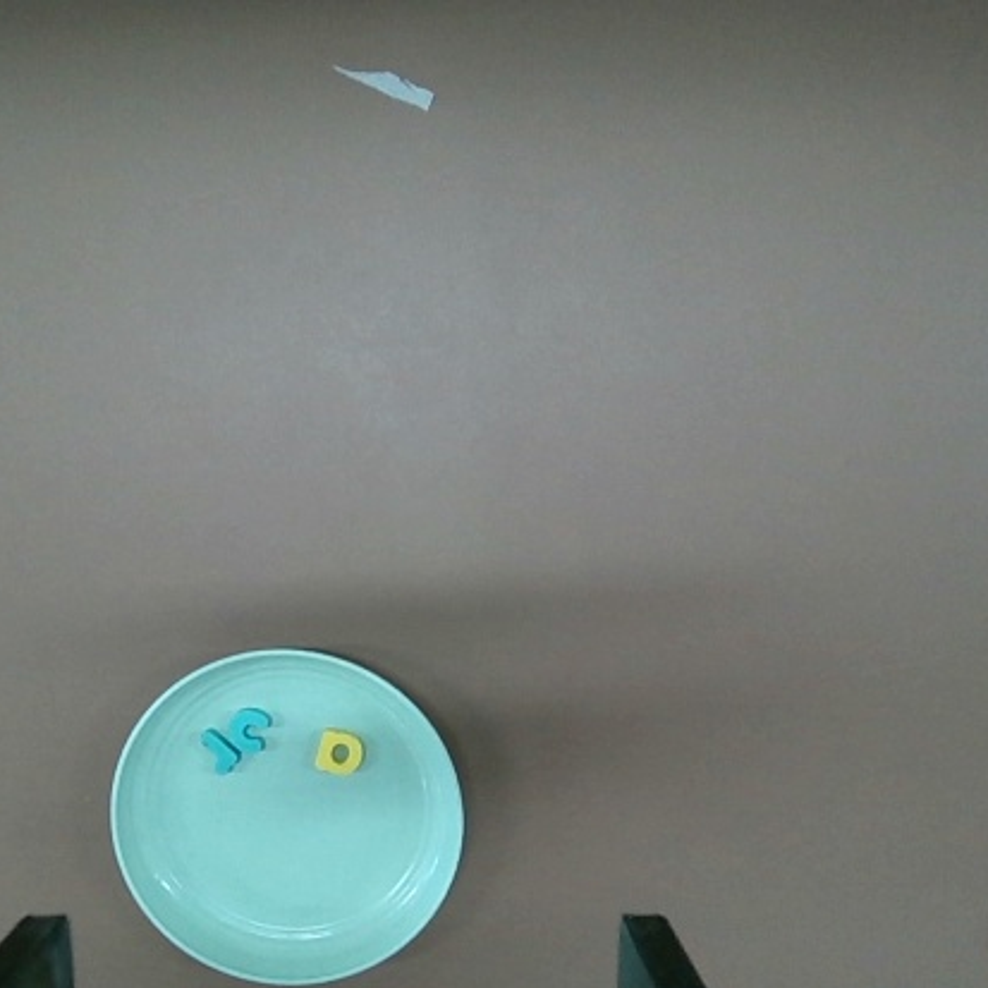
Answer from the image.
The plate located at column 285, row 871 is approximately 19.7 centimetres in width.
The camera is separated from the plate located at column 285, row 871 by 54.3 centimetres.
